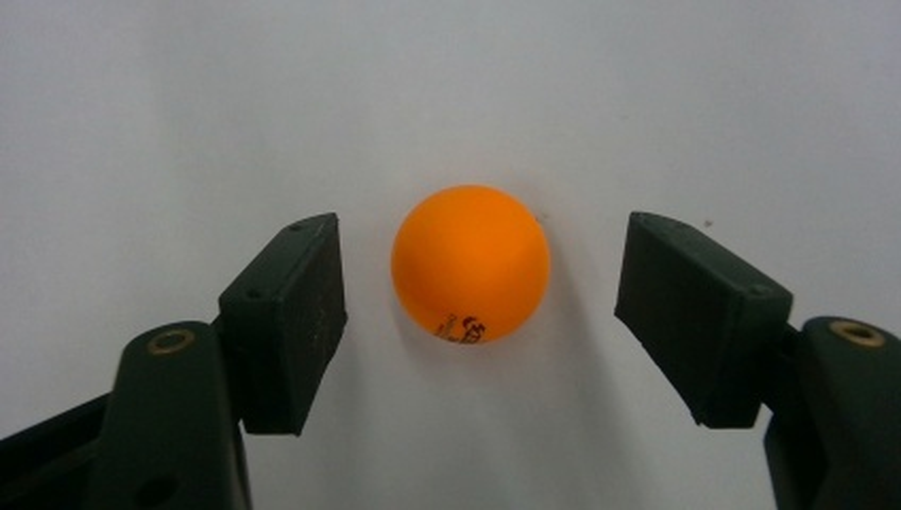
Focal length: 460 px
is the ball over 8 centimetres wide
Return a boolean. false
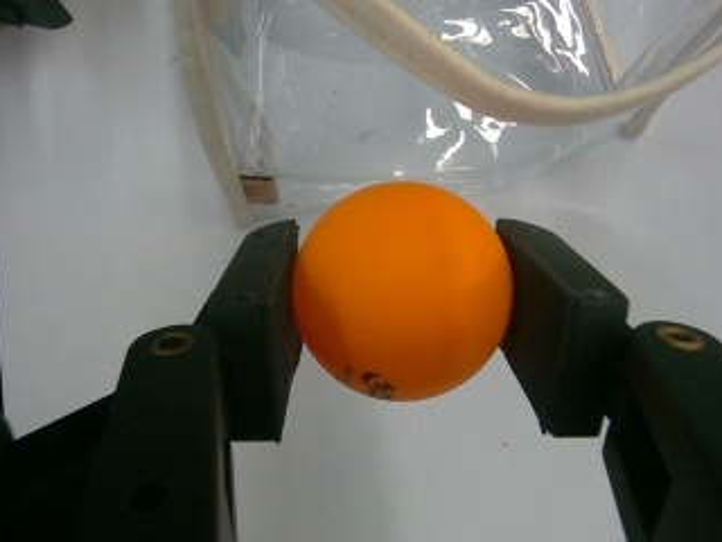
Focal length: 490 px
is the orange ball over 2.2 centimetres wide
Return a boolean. true
